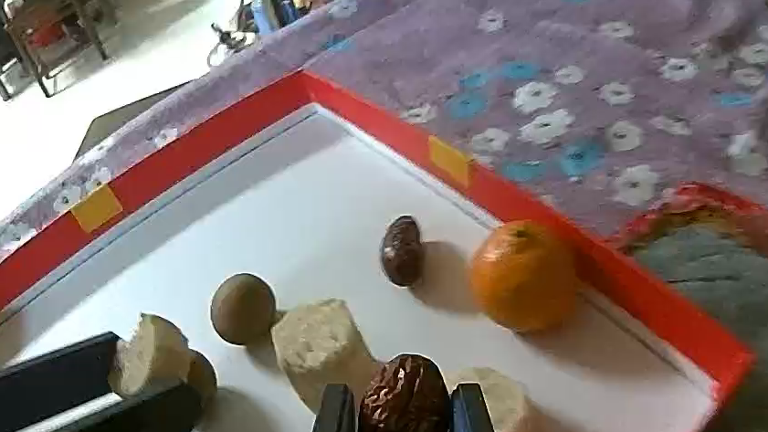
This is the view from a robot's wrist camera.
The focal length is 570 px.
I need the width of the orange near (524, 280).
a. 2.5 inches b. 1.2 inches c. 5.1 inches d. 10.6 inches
b.
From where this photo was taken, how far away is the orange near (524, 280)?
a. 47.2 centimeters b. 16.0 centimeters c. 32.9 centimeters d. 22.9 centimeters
b.
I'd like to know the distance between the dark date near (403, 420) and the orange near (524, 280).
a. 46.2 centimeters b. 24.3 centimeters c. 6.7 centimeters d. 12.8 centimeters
c.
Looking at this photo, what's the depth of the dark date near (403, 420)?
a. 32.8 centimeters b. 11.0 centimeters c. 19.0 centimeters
b.
